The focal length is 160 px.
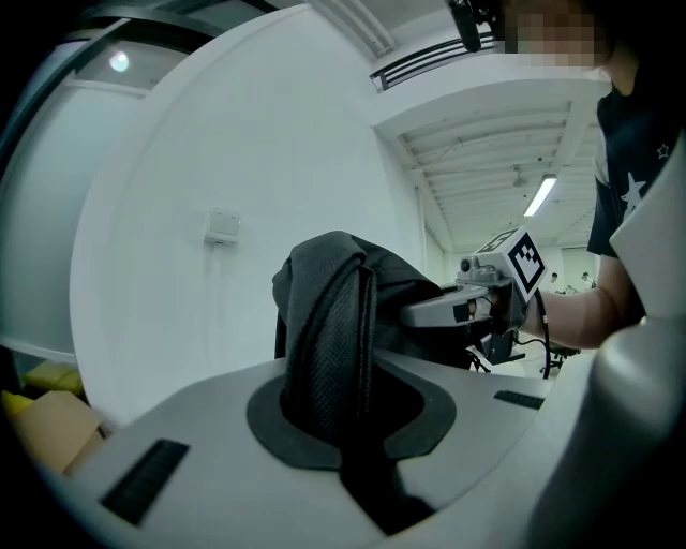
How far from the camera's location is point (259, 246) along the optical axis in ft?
1.513

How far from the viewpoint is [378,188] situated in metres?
1.081

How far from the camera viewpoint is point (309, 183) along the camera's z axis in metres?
0.610

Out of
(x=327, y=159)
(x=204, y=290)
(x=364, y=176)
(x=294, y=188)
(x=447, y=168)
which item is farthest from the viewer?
(x=447, y=168)

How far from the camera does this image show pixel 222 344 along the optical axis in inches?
13.95

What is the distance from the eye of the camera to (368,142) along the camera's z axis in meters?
1.013

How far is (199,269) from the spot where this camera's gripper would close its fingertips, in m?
0.437

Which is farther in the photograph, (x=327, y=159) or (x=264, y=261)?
(x=327, y=159)

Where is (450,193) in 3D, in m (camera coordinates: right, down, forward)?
(1.792, -1.360, 2.285)

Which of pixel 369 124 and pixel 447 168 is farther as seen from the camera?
pixel 447 168

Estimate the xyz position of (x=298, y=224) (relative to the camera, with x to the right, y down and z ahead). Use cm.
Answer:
(-17.0, -18.2, 57.1)

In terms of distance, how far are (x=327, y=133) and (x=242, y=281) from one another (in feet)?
2.746

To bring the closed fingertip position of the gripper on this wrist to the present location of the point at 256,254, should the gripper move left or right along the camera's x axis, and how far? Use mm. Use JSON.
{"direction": "left", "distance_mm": 273}

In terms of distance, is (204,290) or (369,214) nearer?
(204,290)

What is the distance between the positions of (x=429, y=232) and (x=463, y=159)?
1819 mm

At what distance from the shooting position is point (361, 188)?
2.981ft

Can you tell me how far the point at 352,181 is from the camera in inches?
32.93

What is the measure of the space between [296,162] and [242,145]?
0.715 feet

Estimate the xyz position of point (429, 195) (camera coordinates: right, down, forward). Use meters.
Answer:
(1.321, -1.224, 2.218)

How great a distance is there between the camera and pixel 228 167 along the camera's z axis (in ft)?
1.219

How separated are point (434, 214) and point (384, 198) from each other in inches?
83.31

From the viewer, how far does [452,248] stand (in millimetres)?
5160

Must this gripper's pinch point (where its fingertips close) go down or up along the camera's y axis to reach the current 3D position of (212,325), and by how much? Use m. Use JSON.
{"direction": "down", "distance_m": 0.081}

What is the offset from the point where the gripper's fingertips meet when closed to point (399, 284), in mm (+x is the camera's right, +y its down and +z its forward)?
(41, -44, 31)

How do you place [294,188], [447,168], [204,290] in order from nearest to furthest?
[204,290] → [294,188] → [447,168]

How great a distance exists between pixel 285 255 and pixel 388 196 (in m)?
1.038

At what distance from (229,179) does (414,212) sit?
1901mm
